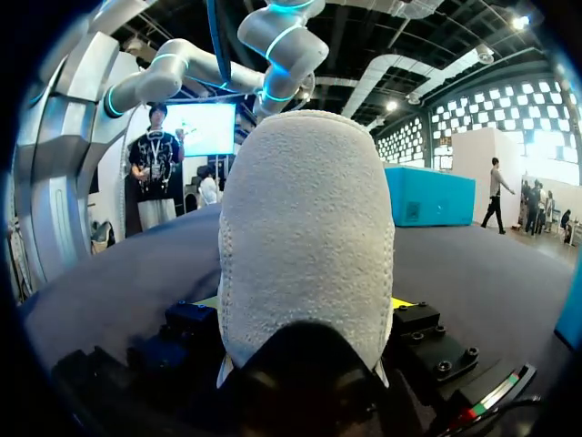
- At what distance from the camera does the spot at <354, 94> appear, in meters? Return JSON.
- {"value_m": 4.910}
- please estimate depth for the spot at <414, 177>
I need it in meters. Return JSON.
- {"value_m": 0.386}
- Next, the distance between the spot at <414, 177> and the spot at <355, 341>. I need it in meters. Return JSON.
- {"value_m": 0.439}
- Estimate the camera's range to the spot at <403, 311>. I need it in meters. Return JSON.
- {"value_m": 0.073}
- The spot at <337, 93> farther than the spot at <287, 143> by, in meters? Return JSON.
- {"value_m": 5.338}
